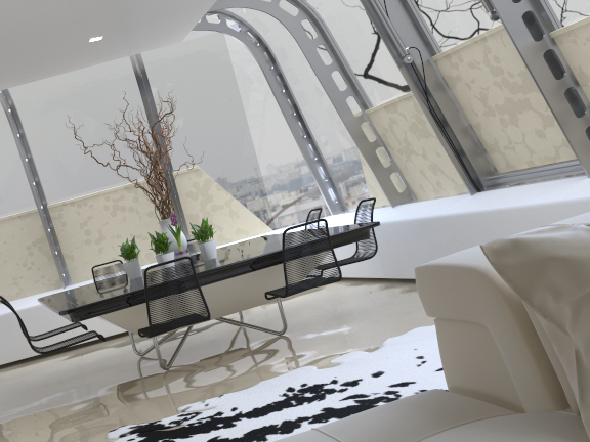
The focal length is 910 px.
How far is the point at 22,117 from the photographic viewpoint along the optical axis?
1027 cm

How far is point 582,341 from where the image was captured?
2074mm

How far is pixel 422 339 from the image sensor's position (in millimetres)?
5955

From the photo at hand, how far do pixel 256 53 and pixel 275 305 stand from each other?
9.38ft

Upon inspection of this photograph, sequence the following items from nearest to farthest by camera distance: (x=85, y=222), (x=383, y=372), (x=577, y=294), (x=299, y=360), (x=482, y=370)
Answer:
1. (x=577, y=294)
2. (x=482, y=370)
3. (x=383, y=372)
4. (x=299, y=360)
5. (x=85, y=222)

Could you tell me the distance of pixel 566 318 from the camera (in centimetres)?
213

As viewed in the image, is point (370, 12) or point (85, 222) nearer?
point (370, 12)

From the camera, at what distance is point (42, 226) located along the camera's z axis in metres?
10.6

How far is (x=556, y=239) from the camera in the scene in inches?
85.4

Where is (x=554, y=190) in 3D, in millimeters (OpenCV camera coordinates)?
(1810, -212, 6560)

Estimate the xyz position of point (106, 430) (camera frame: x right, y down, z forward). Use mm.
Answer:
(-1185, 1316, 5623)

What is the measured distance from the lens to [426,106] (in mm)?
7724

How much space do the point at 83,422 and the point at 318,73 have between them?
4.46 m

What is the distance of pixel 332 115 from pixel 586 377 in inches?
319

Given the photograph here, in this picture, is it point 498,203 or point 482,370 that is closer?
point 482,370

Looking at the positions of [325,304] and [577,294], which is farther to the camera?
[325,304]

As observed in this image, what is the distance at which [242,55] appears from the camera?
34.4 feet

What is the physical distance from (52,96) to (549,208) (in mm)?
6055

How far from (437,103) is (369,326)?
2.00 metres

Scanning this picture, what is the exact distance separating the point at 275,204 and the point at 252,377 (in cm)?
509

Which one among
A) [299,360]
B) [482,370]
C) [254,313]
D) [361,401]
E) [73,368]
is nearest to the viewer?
[482,370]

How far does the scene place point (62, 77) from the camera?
10.1 meters

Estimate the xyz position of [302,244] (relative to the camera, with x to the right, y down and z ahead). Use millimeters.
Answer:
(53, 170, 6713)
